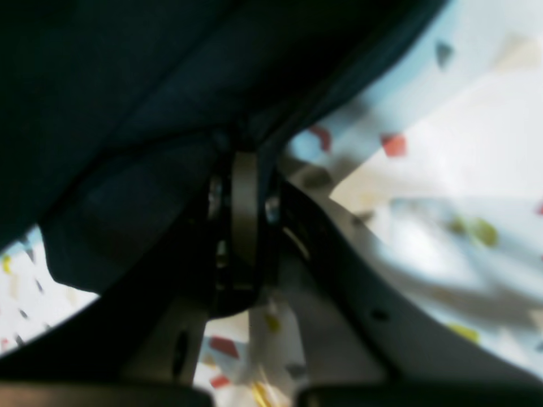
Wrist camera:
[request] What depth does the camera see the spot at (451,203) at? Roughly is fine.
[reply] 9 centimeters
